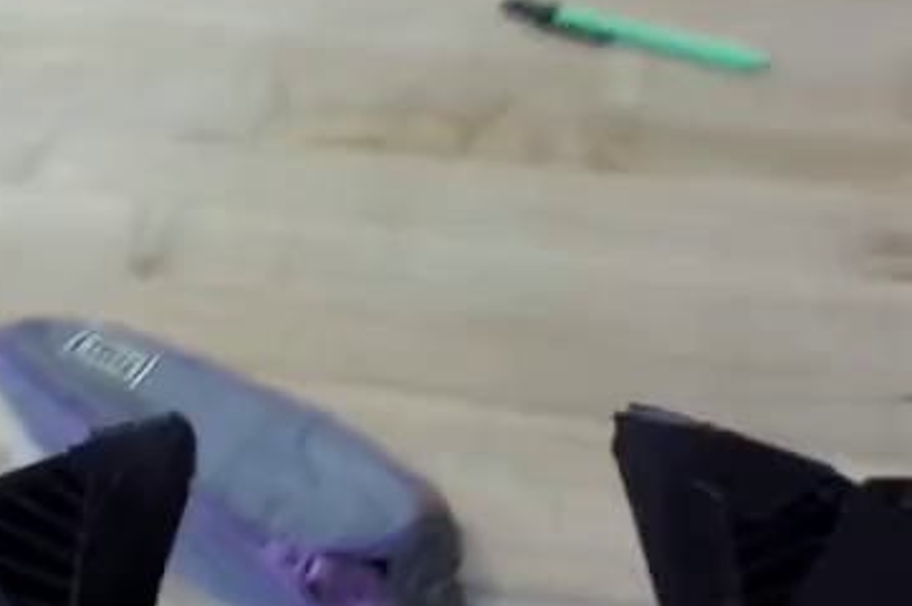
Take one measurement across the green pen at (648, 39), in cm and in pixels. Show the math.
Actual size ≈ 14.6 cm
Endpoints: (503, 4), (763, 67)
Size in pixels = √((763 − 503)² + (67 − 4)²) = 268 px
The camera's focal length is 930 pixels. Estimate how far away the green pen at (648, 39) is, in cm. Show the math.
Distance from the camera = focal length × actual size ÷ size in pixels = 930 × 14.6 ÷ 268 = 50.7 cm
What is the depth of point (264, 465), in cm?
38.5
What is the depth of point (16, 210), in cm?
52.6
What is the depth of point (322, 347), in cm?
46.7
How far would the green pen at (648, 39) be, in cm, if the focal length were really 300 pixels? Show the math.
Distance from the camera = focal length × actual size ÷ size in pixels = 300 × 14.6 ÷ 268 = 16.3 cm
